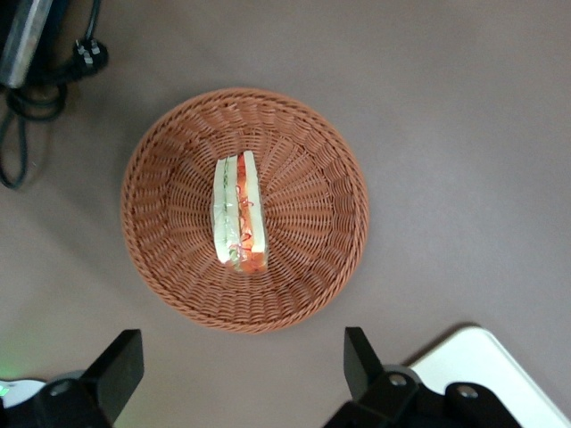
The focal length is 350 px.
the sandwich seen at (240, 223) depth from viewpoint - 0.351 m
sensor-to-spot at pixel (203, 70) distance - 0.427 m
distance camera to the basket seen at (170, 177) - 0.437 m
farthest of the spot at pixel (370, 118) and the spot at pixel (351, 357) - the spot at pixel (370, 118)
